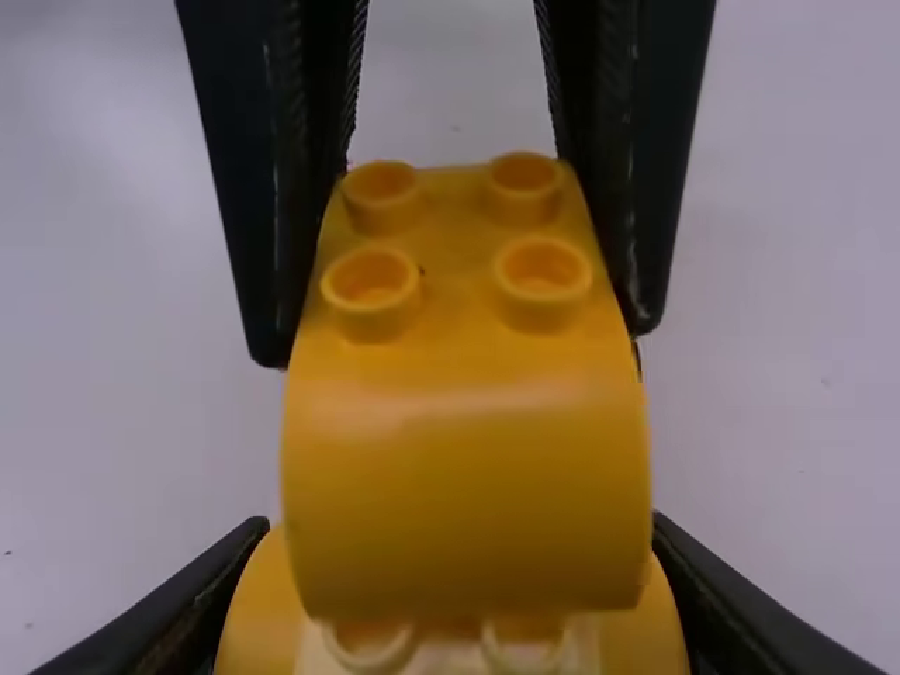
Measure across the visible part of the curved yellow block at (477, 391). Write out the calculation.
True size: about 3.5 cm
Opposite edges: (286, 403), (640, 381)
Size in the image = sqrt((640 - 286)^2 + (403 - 381)^2) = 355 px
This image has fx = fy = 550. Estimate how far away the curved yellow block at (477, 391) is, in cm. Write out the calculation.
Depth = focal length * true size / size in the image = 550 * 3.5 / 355 = 5.4 cm
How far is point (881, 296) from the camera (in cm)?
13.4
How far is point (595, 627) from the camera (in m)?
0.06
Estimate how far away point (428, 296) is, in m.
0.06
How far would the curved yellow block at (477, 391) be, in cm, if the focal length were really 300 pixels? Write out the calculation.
Depth = focal length * true size / size in the image = 300 * 3.5 / 355 = 3.0 cm
